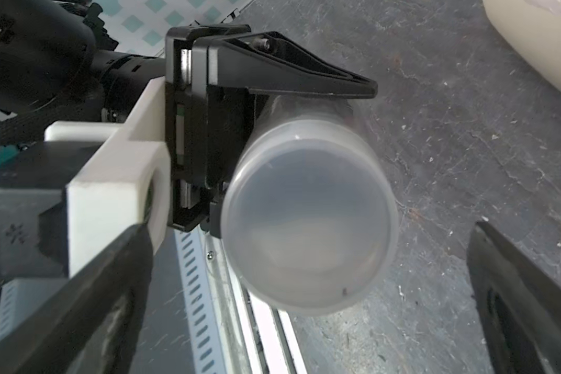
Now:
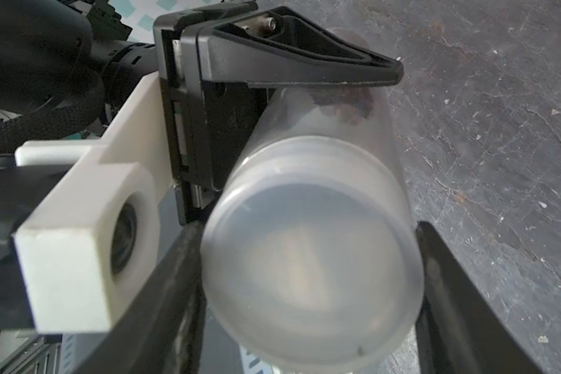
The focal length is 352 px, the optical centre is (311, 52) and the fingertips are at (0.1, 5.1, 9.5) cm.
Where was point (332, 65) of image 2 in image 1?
[321, 78]
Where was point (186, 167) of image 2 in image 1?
[181, 166]
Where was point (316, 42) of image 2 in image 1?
[305, 61]
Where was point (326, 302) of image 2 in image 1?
[324, 259]
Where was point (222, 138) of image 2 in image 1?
[217, 138]
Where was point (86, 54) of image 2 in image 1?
[89, 60]
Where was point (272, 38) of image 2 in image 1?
[271, 54]
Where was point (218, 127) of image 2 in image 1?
[215, 129]
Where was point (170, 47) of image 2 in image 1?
[179, 55]
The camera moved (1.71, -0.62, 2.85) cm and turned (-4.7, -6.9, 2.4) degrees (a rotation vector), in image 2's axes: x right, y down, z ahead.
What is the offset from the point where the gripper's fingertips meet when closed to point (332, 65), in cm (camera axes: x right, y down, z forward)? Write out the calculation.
In image 1: (321, 78)
Lens distortion: small
Corrected for the turn = (321, 78) rotated by (4.7, 6.9, -2.4) degrees = (364, 48)
Disparity in x = 364 - 332 = 32 px
Pixels from centre = 364 - 311 = 53 px
Depth = (focal length · move right - pixels from centre · move ahead) / disparity = (352 · 1.71 - 53 · 2.85) / 32 = (601.92 - 151.05) / 32 = 450.87 / 32 = 14.1 cm
Right of the camera = (x - centre x) · depth / focal length = (332 - 311) · 14.1 / 352 = 0.8 cm
Down from the camera = (y - centre y) · depth / focal length = (65 - 52) · 14.1 / 352 = 0.5 cm
Offset = (right, down, depth) - fingertips = (0.8, 0.5, 14.1) - (0.1, 5.1, 9.5) = (0.7, -4.6, 4.6) cm
Would the fingertips close on that exact spot? no
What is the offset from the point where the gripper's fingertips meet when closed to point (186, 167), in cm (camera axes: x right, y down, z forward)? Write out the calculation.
In image 1: (181, 166)
Lens distortion: small
Corrected for the turn = (181, 166) rotated by (4.7, 6.9, -2.4) degrees = (234, 136)
Disparity in x = 234 - 186 = 48 px
Pixels from centre = 234 - 311 = -77 px
Depth = (focal length · move right - pixels from centre · move ahead) / disparity = (352 · 1.71 - (-77) · 2.85) / 48 = (601.92 - (-219.45)) / 48 = 821.37 / 48 = 17.1 cm
Right of the camera ≈ -6.1 cm
Down from the camera ≈ 5.2 cm
Offset = (right, down, depth) - fingertips = (-6.1, 5.2, 17.1) - (0.1, 5.1, 9.5) = (-6.2, 0.1, 7.6) cm
Would the fingertips close on that exact spot? no
